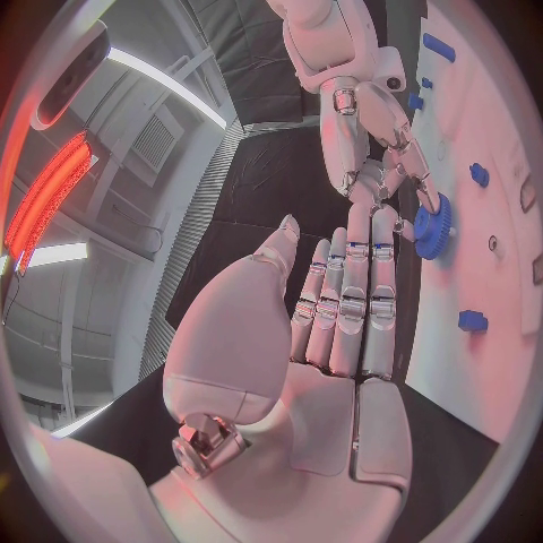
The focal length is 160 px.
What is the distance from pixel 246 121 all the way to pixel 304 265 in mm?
1194

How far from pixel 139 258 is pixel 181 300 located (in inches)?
33.83

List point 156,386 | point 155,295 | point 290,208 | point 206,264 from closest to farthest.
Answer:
point 156,386 < point 290,208 < point 206,264 < point 155,295

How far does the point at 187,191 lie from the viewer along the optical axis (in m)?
1.46

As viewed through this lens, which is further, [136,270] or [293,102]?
[136,270]

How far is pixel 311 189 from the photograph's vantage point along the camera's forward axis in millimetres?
822

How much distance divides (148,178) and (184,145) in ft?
1.88

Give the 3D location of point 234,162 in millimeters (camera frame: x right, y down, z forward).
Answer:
(-356, -813, 1228)

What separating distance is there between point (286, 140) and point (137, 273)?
6.001 ft

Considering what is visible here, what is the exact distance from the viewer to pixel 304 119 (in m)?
1.00

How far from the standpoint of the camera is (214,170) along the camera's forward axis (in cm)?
136.3

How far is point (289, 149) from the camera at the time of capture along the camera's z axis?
0.98 meters

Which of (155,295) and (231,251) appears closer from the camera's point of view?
(231,251)

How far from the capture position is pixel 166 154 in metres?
1.41

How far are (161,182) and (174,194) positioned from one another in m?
0.28

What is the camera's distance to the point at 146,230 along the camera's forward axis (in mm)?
1403

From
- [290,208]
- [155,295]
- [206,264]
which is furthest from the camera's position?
[155,295]

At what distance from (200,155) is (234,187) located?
919mm

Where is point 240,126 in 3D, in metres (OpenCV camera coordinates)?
(-0.376, -1.328, 1.394)

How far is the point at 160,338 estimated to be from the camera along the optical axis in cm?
111.0

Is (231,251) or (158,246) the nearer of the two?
(231,251)

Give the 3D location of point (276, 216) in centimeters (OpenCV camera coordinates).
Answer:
(1.6, -27.3, 88.4)

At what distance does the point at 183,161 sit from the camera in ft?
4.92
